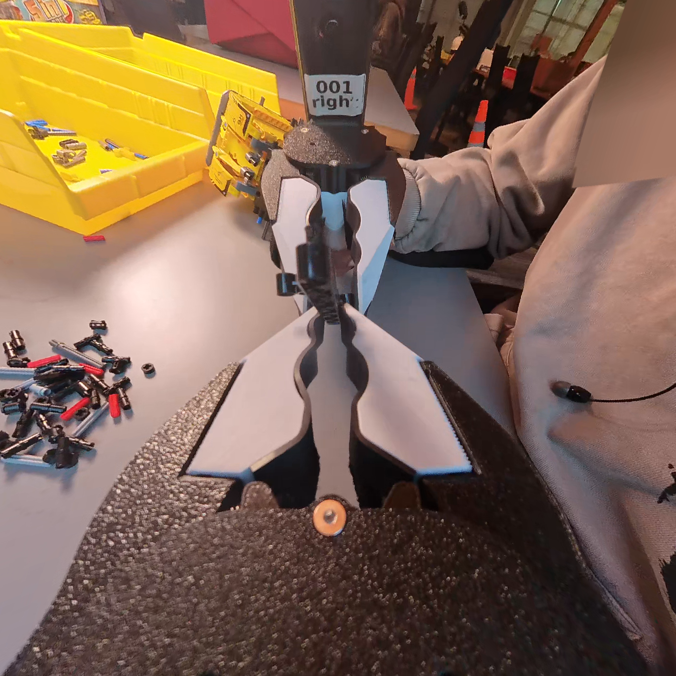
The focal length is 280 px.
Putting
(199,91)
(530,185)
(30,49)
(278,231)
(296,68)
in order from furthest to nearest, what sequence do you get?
(296,68) → (30,49) → (199,91) → (530,185) → (278,231)

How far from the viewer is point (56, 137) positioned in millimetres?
396

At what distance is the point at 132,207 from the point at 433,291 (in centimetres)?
35.4

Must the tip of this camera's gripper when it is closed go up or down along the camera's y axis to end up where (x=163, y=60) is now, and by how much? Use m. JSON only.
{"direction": "up", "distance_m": 0.483}

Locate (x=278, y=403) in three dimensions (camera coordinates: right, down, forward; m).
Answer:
(-0.017, 0.019, 0.081)

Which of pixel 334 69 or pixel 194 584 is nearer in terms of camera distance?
pixel 194 584

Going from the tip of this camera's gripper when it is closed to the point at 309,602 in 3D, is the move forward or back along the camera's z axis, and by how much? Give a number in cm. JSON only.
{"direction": "back", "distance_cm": 11.0}

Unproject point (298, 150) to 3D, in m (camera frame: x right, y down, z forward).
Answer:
(-0.028, -0.129, 0.196)

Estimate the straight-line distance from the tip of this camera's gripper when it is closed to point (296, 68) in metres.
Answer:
1.030

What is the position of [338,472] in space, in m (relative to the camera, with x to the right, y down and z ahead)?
(0.001, 0.088, 0.185)

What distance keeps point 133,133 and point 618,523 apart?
2.109ft

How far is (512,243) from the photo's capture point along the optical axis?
36.8 cm

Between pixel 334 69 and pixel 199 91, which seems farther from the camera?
pixel 199 91

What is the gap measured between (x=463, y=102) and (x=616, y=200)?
4923mm

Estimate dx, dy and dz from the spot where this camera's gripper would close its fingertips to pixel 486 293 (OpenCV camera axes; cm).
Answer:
(24.1, -5.8, 30.7)

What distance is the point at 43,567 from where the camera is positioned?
0.431 feet

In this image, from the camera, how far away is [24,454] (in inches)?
6.11

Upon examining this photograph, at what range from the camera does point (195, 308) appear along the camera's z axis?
0.252m

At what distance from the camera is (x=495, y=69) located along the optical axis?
10.593 ft

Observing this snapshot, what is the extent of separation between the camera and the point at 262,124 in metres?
0.319

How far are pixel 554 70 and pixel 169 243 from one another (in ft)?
14.879

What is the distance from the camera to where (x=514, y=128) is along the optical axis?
0.338 m

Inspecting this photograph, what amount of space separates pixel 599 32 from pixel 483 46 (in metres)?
5.904

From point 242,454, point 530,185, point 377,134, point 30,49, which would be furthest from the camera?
point 30,49

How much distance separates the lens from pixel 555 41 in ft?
14.591

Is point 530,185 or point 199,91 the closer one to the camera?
point 530,185

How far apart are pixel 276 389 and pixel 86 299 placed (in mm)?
245
